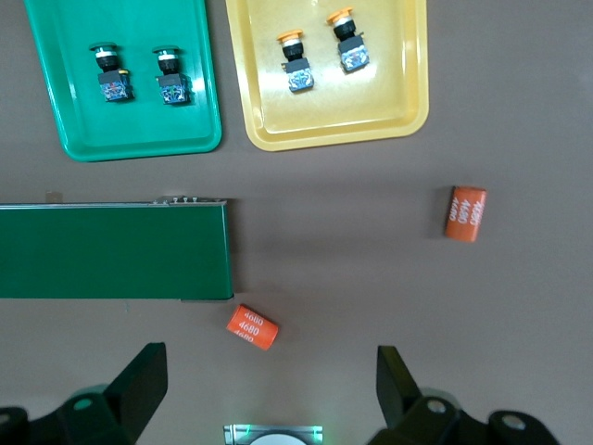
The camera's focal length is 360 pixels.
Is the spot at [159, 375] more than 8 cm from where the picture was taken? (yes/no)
yes
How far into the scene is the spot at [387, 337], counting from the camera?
~64.0 cm
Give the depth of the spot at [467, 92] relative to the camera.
~52.2 cm
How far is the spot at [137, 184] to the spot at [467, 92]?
~53.1 cm
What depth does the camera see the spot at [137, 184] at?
~58.6 cm
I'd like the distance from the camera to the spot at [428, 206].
~57.3 cm
